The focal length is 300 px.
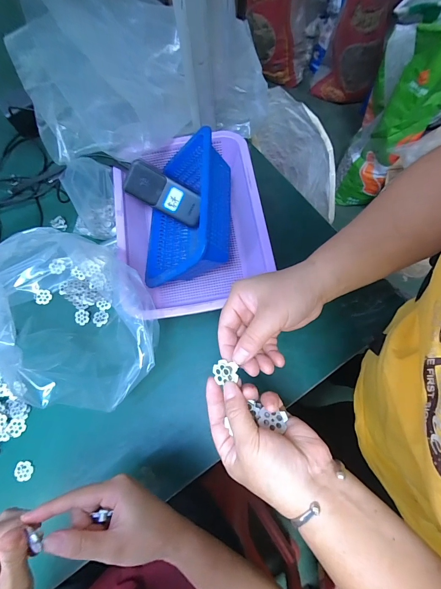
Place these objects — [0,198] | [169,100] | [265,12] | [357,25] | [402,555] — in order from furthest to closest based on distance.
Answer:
[265,12], [357,25], [0,198], [169,100], [402,555]

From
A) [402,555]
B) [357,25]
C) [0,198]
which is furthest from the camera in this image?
[357,25]

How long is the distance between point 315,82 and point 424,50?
0.668 metres

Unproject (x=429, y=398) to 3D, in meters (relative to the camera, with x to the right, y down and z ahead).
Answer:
(0.139, 0.070, 0.200)

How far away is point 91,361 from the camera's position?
0.441 meters

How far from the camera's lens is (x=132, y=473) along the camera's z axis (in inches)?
16.55

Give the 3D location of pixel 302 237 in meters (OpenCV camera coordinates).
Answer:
(0.144, -0.100, 0.525)

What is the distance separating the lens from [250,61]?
1.674 ft

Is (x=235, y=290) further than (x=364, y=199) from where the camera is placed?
No

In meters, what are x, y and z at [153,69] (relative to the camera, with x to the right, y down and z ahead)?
(-0.109, -0.364, 0.485)

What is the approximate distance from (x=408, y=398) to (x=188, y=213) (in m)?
0.383

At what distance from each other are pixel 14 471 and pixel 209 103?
61.4 centimetres

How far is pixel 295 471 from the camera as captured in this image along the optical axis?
218 millimetres

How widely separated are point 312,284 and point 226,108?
16.74 inches

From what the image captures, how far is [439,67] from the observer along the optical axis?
766 mm

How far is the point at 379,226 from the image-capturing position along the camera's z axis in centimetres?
27.2

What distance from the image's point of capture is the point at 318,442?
239 millimetres

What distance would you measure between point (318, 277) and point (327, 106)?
1433mm

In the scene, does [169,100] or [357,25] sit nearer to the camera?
[169,100]

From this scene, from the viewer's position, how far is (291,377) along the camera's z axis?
450 millimetres

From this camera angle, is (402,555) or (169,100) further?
(169,100)

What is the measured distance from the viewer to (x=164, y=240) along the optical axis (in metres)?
0.520

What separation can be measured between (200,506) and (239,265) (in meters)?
0.450
